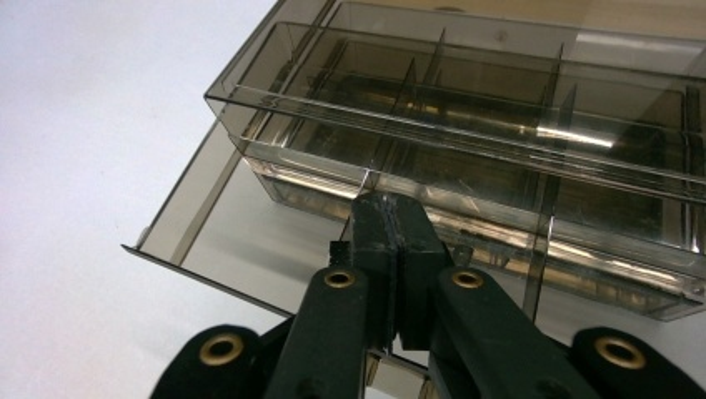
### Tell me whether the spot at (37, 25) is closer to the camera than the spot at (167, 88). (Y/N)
N

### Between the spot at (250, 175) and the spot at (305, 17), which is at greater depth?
the spot at (250, 175)

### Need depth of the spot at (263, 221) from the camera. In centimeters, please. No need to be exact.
around 25 cm

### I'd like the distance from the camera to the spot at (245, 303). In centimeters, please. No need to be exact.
around 22 cm

